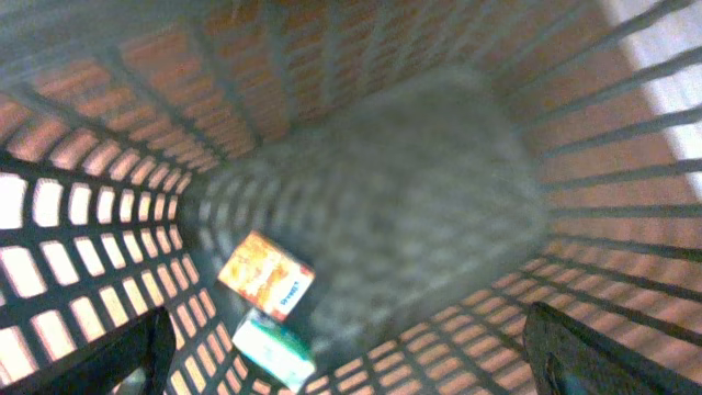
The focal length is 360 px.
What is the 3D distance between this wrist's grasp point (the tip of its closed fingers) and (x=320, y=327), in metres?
0.287

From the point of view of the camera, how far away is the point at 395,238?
1.235ft

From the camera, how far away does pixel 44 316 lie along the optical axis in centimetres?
17.2

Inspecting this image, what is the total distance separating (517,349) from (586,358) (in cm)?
22.9

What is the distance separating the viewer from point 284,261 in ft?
1.102

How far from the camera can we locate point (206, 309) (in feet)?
1.049

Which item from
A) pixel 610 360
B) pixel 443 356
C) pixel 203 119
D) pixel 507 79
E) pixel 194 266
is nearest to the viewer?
pixel 610 360

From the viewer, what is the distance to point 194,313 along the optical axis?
0.979 feet

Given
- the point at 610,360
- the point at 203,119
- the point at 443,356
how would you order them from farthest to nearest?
the point at 443,356, the point at 203,119, the point at 610,360

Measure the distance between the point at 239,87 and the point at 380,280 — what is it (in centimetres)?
23.7

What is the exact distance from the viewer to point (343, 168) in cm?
37.2

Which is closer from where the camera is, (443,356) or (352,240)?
(443,356)

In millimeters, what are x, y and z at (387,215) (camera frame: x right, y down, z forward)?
(37, 18, 377)

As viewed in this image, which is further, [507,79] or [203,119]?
[507,79]

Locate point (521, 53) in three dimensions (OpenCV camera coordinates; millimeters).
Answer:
(160, -138, 335)

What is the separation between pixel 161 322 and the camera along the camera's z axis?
0.302ft

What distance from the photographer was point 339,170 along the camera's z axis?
14.64 inches

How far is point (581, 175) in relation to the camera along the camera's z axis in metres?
0.339

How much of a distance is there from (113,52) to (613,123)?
1.134 feet

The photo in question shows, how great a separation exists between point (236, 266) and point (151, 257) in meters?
0.074

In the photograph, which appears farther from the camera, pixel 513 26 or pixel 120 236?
pixel 513 26

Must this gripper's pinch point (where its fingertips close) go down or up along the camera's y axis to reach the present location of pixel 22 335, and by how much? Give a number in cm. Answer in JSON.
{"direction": "down", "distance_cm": 2.8}

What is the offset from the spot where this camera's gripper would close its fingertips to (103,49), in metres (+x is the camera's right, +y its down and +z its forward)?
(-0.102, -0.095, 0.051)

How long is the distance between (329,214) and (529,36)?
249 millimetres

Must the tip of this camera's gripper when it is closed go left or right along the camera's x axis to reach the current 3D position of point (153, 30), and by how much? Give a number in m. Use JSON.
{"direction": "left", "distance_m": 0.084}

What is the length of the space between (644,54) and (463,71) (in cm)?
16.4

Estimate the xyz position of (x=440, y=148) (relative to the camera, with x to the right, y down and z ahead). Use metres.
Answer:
(0.095, -0.054, 0.386)
